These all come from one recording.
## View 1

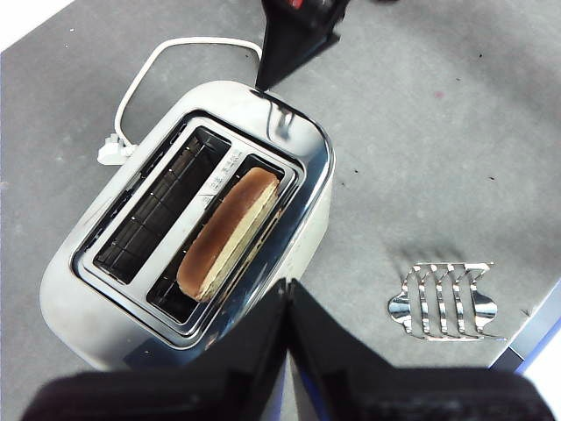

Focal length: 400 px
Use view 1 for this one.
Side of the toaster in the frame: left.
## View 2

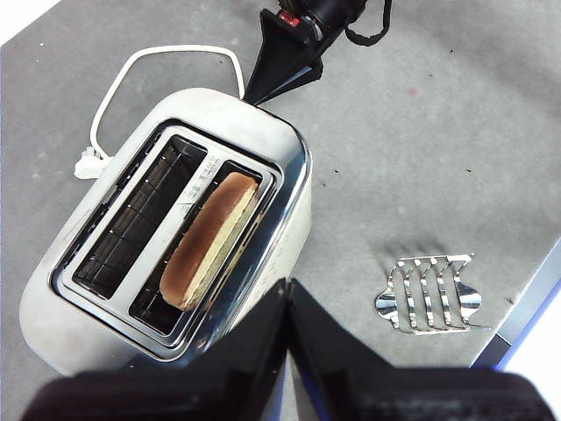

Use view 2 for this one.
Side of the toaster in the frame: left.
